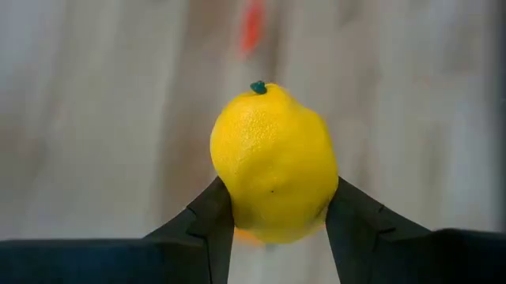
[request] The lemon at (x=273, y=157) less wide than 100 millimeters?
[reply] Yes.
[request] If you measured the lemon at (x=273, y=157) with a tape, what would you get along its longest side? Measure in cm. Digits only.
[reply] 5.7
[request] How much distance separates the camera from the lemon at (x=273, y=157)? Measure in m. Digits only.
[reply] 0.084
